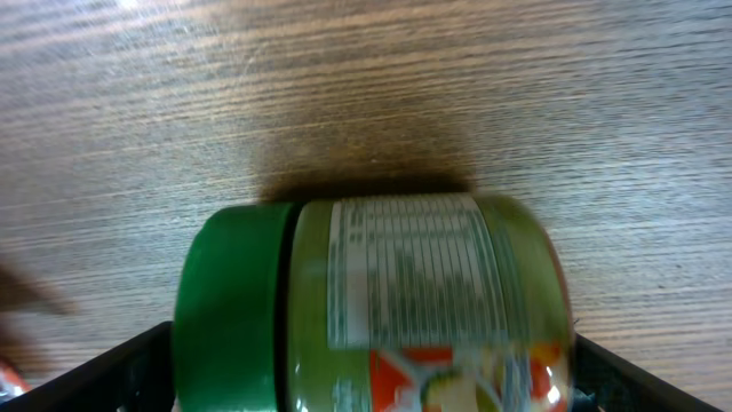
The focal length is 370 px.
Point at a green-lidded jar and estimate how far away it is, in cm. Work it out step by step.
Pixel: (370, 303)
Opposite edges: (177, 302), (567, 302)
Size in the image = 567 - 177 = 390 px
True size ~ 8.6 cm
Distance from the camera = focal length * true size / size in the image = 370 * 8.6 / 390 = 8.2 cm
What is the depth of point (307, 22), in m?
0.096
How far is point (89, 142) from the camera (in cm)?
11.6
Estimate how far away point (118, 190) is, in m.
0.126
